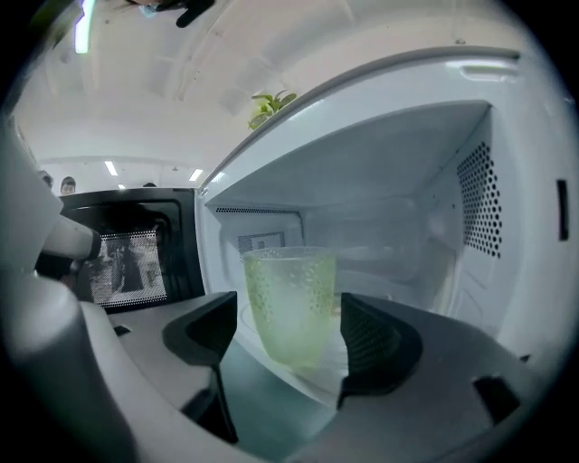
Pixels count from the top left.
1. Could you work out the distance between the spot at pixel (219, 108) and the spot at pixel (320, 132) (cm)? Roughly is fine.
352 cm
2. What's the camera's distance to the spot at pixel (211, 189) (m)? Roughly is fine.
0.16 m
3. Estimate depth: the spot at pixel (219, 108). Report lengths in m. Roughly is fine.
2.10 m
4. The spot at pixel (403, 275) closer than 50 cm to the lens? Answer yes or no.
yes
